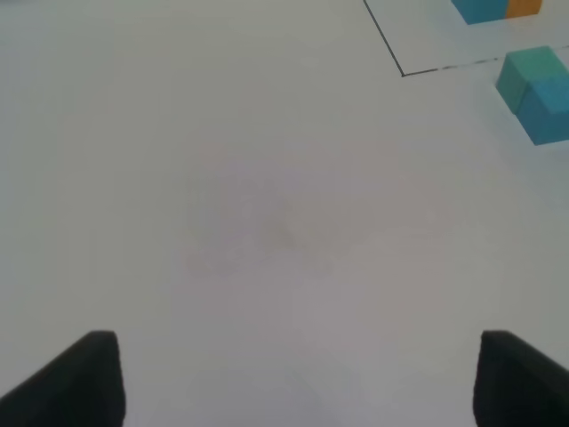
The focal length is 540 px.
Give me the in-plane correction for aiming the gripper at the teal-green cube located at (526, 66).
(a) 207mm right, 10mm up
(b) 207mm left, 10mm up
-> a
How far ahead along the tool axis is the teal-green cube located at (526, 66) from the TCP?
(a) 389mm
(b) 589mm
-> a
